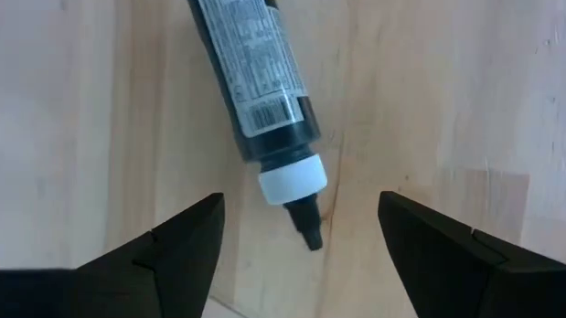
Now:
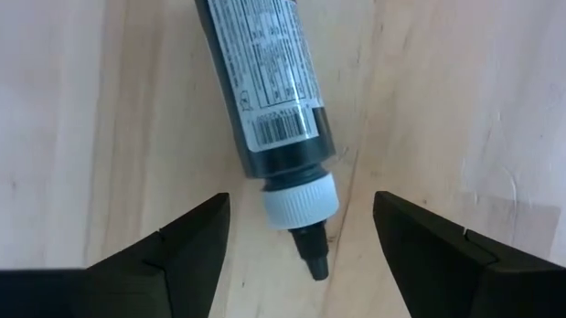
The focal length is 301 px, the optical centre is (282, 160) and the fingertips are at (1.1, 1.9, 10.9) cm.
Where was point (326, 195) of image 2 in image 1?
[315, 171]
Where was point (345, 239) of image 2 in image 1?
[337, 217]
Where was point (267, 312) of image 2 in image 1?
[271, 289]
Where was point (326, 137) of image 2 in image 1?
[311, 121]
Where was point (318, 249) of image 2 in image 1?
[311, 221]
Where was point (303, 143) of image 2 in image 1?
[290, 126]
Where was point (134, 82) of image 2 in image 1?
[143, 88]
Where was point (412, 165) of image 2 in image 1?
[394, 146]
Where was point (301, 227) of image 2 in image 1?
[294, 201]
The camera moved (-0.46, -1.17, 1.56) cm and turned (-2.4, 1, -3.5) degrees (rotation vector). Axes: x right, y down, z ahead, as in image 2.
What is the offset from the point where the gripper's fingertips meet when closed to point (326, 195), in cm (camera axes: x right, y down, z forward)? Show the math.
Same point in image 1: (315, 171)
Lens distortion: small
With the camera's turn undone = (315, 171) rotated by (2.4, -1, 3.5) degrees = (309, 160)
Parallax in y = 160 - 195 = -35 px
Pixels from centre = 160 - 160 = 0 px
Depth = (focal length * move down - pixels from centre * move ahead) / parallax = (301 * (-1.17) - 0 * 1.56) / (-35) = (-352.17 - 0) / (-35) = -352.17 / (-35) = 10.1 cm
Right of the camera = (x - centre x) * depth / focal length = (326 - 282) * 10.1 / 301 = 1.5 cm
Down from the camera = (y - centre y) * depth / focal length = (195 - 160) * 10.1 / 301 = 1.2 cm
From the fingertips = (right, down, depth) - fingertips = (1.5, 1.2, 10.1) - (1.1, 1.9, 10.9) = (0.4, -0.7, -0.8) cm
Between the fingers? yes
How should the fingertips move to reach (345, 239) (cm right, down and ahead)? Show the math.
Same point in image 1: (337, 217)
Lens distortion: small
With the camera's turn undone = (337, 217) rotated by (2.4, -1, 3.5) degrees = (328, 207)
Parallax in y = 207 - 239 = -32 px
Pixels from centre = 207 - 160 = 47 px
Depth = (focal length * move down - pixels from centre * move ahead) / parallax = (301 * (-1.17) - 47 * 1.56) / (-32) = (-352.17 - 73.32) / (-32) = -425.49 / (-32) = 13.3 cm
Right of the camera = (x - centre x) * depth / focal length = (345 - 282) * 13.3 / 301 = 2.8 cm
Down from the camera = (y - centre y) * depth / focal length = (239 - 160) * 13.3 / 301 = 3.5 cm
From the fingertips = (right, down, depth) - fingertips = (2.8, 3.5, 13.3) - (1.1, 1.9, 10.9) = (1.7, 1.6, 2.4) cm
Between the fingers? no
